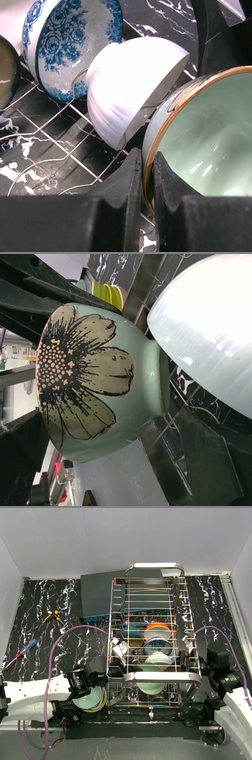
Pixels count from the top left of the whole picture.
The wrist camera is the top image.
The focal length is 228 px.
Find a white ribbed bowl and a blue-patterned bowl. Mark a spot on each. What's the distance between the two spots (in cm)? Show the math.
White ribbed bowl: pixel (132, 84), depth ≈ 17.0 cm
Blue-patterned bowl: pixel (74, 47), depth ≈ 26.6 cm
Offset across the image ≈ 9.8 cm
Depth offset = 26.6 - 17.0 = 9.6 cm
Distance = sqrt(offset across the image^2 + depth offset^2) = sqrt(9.8^2 + 9.6^2) = 13.7 cm
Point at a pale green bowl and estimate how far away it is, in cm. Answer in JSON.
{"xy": [222, 132], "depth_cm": 17.3}
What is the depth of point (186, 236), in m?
0.033
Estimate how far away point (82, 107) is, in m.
0.294
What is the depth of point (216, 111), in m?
0.162
